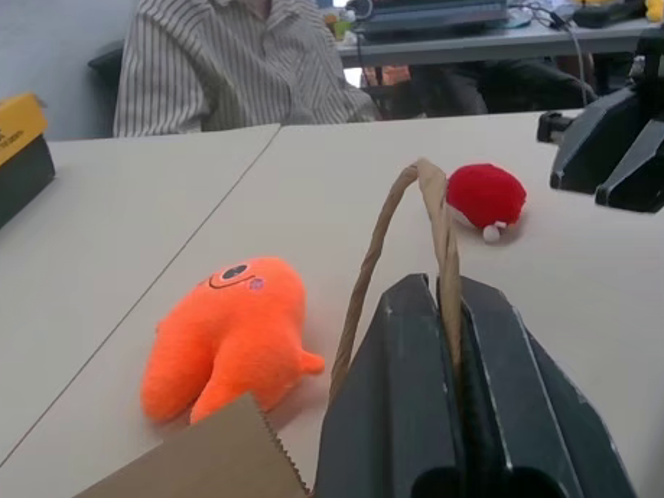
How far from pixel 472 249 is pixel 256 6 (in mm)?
716

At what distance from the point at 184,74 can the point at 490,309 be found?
0.98 meters

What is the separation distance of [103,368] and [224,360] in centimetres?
11.2

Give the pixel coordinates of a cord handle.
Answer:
(406,240)

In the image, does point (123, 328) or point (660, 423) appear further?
point (123, 328)

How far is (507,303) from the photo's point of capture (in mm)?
77

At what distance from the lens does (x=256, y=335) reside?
30.2 centimetres

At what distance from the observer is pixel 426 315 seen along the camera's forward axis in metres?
0.07

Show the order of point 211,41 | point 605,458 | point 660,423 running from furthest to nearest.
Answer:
point 211,41 → point 660,423 → point 605,458

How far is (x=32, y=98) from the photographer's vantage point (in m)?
0.68

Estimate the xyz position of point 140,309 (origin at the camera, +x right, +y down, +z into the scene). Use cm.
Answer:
(-13.8, 4.4, 41.7)

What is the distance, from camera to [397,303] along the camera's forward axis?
76 mm

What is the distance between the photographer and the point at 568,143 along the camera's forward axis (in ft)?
0.61

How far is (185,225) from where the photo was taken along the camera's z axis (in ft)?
1.75

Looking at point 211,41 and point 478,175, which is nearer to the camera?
point 478,175

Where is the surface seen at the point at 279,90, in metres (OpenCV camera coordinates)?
(-0.089, -0.266, 0.959)

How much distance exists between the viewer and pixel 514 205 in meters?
0.42
